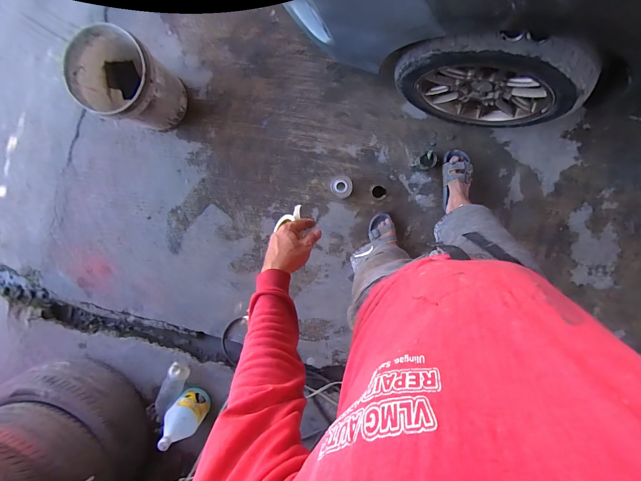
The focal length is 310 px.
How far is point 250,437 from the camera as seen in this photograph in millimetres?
313

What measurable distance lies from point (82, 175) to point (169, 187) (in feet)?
1.408

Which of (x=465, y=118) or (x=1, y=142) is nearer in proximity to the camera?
(x=465, y=118)

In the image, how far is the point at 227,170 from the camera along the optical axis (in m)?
1.357

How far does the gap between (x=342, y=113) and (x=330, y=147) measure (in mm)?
145

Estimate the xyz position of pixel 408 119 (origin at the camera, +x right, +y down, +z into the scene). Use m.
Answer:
(0.363, -0.501, 1.264)

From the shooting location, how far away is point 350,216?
1.326 meters

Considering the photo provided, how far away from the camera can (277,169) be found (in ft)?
4.387

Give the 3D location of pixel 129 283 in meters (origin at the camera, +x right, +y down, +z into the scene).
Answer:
(-0.884, 0.199, 1.415)

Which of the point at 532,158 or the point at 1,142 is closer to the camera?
the point at 532,158

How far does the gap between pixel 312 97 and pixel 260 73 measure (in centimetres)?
24.7

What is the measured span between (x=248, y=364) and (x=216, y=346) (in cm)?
118.9

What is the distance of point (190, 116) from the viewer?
1.344 m

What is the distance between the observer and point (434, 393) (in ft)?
0.697

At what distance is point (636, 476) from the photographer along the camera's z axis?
15.2cm

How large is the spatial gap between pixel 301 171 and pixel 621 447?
1.253 meters

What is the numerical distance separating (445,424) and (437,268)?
0.211 m

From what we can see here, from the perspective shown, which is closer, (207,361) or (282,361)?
(282,361)

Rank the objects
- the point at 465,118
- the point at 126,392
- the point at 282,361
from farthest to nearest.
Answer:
the point at 126,392, the point at 465,118, the point at 282,361

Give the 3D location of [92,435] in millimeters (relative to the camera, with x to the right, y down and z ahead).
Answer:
(-938, 802, 1258)

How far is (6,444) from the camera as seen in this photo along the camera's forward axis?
1036mm

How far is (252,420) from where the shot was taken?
32.8 cm

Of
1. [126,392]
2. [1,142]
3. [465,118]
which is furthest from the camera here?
[1,142]
